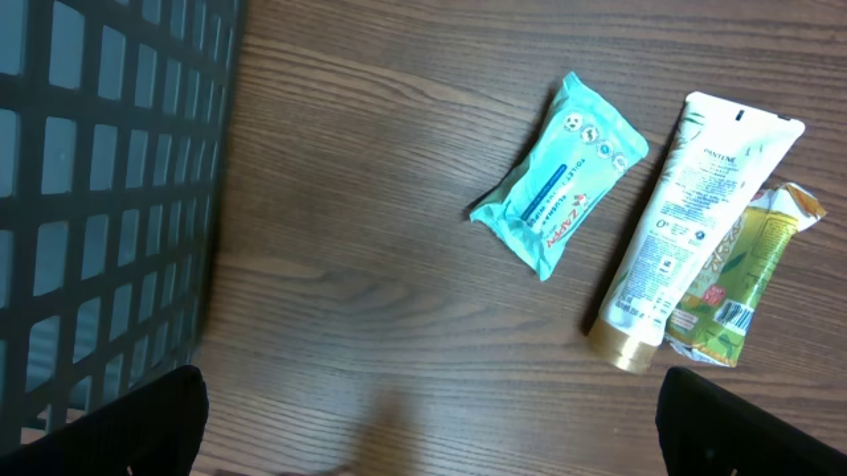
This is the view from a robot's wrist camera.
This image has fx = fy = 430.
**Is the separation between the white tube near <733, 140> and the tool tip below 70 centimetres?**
yes

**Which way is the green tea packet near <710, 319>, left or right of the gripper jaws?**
right

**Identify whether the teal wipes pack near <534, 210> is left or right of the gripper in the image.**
right

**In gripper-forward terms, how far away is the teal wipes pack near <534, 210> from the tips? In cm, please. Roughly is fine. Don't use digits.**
twenty-two centimetres

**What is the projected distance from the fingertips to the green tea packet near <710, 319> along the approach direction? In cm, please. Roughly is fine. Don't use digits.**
eighteen centimetres

